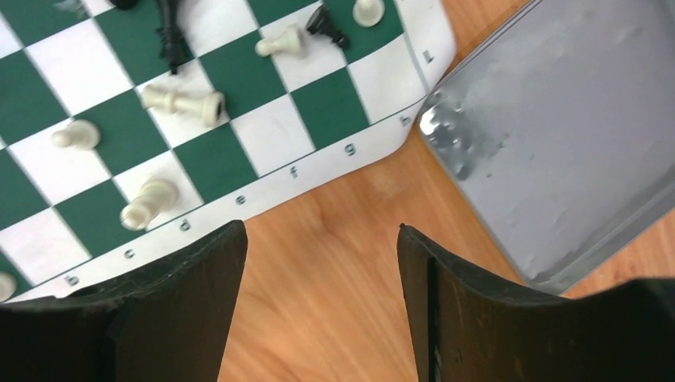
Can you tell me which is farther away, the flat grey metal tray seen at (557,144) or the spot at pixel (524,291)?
the flat grey metal tray seen at (557,144)

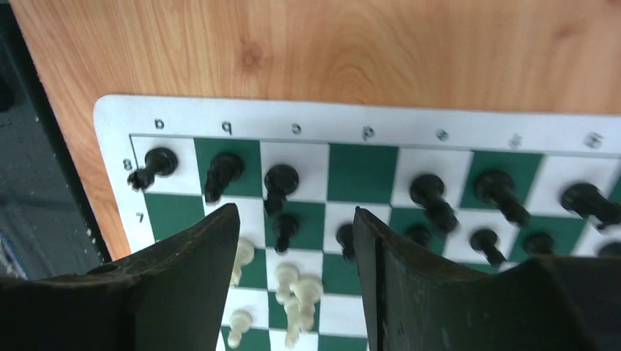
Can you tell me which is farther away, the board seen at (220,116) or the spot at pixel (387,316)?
the board seen at (220,116)

